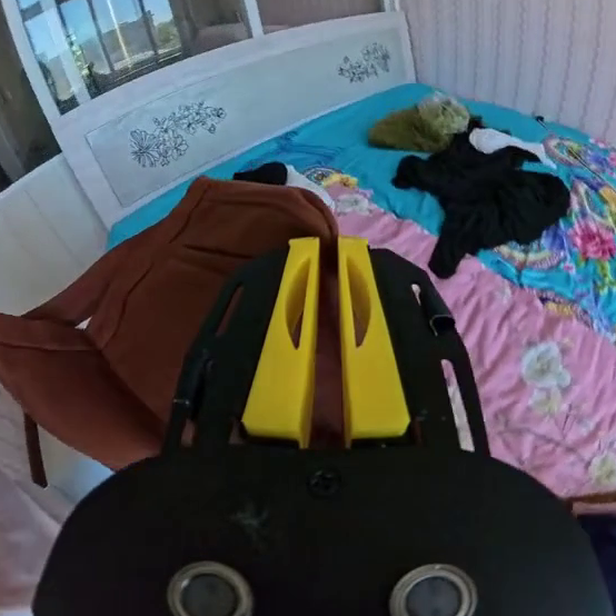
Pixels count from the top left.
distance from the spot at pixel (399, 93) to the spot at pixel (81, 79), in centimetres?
That's roughly 132.8 centimetres.

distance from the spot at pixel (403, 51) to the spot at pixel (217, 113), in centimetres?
That's roughly 100.6 centimetres.

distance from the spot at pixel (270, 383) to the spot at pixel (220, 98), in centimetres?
That's roughly 116.7 centimetres.

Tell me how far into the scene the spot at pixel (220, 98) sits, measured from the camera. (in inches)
Close to 36.1 inches.

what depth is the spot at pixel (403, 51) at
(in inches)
Approximately 45.0 inches.

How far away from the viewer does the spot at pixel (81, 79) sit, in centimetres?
It's roughly 68.0 centimetres from the lens.

